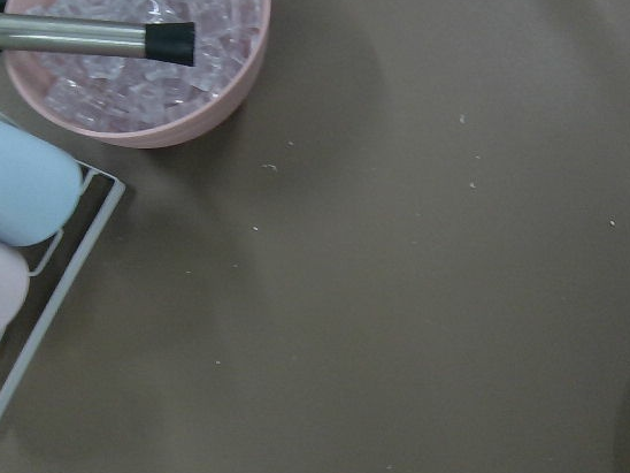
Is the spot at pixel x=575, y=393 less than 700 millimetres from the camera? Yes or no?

Yes.

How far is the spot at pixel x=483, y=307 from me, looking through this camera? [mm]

Approx. 417 millimetres.

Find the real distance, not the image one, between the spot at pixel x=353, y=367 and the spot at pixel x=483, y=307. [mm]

Approx. 112 millimetres.

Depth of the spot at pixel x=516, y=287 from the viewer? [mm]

Approx. 419 millimetres.

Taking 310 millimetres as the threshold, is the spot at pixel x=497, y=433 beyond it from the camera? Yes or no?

Yes.

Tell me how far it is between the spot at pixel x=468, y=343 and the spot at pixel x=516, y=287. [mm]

Approx. 59 millimetres.

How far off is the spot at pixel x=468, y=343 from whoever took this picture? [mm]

Approx. 412 millimetres.

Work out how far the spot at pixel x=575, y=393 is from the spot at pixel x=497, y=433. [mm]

Approx. 66 millimetres.

